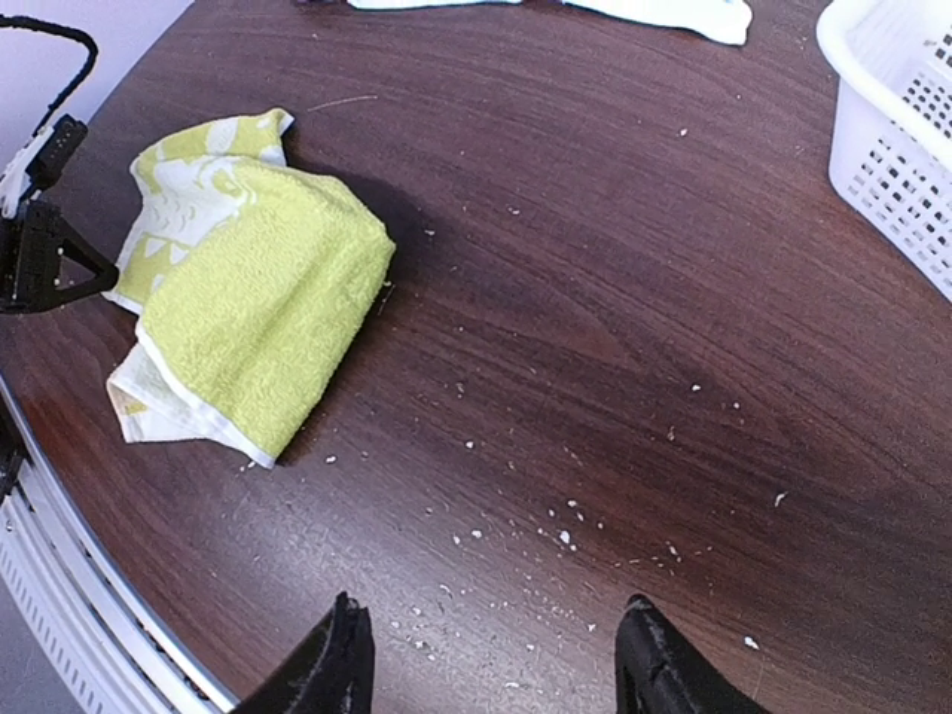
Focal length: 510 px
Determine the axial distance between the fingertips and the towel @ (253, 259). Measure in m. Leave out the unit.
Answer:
0.164
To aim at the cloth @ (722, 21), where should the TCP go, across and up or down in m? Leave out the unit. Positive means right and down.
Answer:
[0.165, -0.191]
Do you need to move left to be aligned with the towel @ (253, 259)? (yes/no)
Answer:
Yes.
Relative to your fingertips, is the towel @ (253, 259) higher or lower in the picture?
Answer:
Higher.
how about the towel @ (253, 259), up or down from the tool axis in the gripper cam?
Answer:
up
